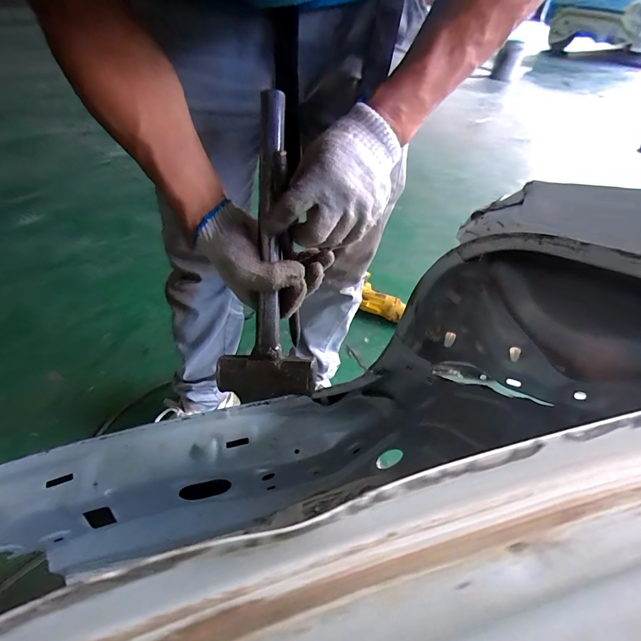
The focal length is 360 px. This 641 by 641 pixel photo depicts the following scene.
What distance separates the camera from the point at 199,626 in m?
0.064

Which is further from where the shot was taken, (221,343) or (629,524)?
(221,343)

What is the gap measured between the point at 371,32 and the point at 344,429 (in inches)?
19.03

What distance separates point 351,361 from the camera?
1009mm

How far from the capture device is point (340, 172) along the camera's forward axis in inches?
12.71

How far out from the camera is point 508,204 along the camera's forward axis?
1.036 ft

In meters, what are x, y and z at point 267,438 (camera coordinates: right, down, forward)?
(-0.069, 0.152, 0.465)

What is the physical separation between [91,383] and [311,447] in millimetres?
740

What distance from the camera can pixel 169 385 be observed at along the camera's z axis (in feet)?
3.031

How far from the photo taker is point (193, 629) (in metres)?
0.063

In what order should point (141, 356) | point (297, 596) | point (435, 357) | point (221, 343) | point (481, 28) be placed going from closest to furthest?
point (297, 596) < point (481, 28) < point (435, 357) < point (221, 343) < point (141, 356)

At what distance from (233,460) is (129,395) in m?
0.576

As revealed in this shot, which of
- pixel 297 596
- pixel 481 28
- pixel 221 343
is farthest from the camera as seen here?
pixel 221 343

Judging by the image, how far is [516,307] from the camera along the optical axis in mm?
327

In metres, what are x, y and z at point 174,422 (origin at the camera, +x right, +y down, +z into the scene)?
(-0.193, 0.135, 0.473)

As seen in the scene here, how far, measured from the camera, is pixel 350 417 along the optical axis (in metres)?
0.477

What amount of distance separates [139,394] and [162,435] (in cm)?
48.6

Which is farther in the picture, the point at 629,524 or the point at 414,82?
the point at 414,82

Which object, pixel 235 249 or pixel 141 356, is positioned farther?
pixel 141 356

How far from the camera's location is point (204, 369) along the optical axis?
0.747m

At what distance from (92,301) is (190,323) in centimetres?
73.4

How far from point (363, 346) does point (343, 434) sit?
23.35 inches

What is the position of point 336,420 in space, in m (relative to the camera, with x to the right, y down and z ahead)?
(0.021, 0.132, 0.474)
